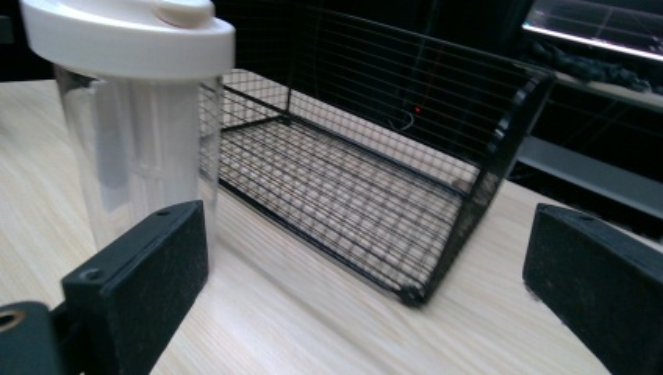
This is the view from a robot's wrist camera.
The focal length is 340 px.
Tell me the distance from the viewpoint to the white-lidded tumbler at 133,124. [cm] 15.4 centimeters
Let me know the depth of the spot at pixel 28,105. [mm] 416 millimeters
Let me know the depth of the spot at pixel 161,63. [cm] 13.9 centimeters
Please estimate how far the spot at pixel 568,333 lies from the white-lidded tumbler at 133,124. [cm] 33.2 centimeters
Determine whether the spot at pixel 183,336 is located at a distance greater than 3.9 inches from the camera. Yes
